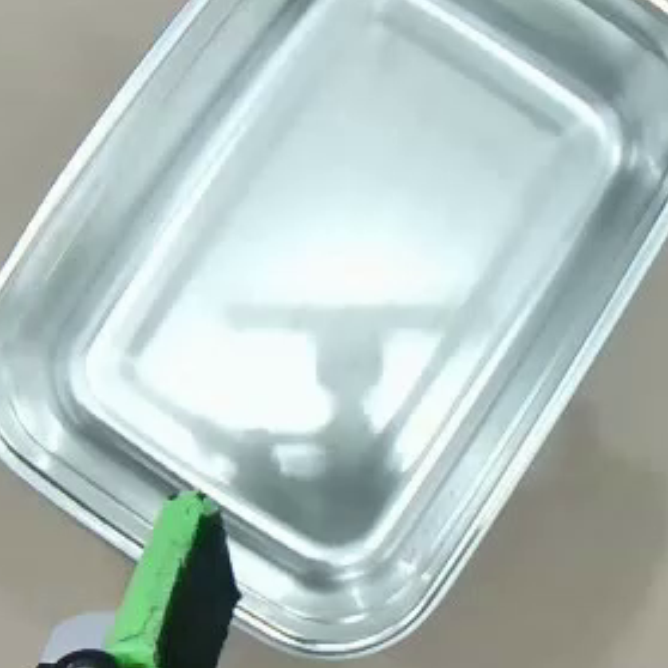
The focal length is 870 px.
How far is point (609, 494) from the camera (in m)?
0.256
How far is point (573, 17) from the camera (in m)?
0.240
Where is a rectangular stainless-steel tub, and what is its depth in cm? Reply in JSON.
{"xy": [350, 233], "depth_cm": 25.2}
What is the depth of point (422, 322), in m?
0.252
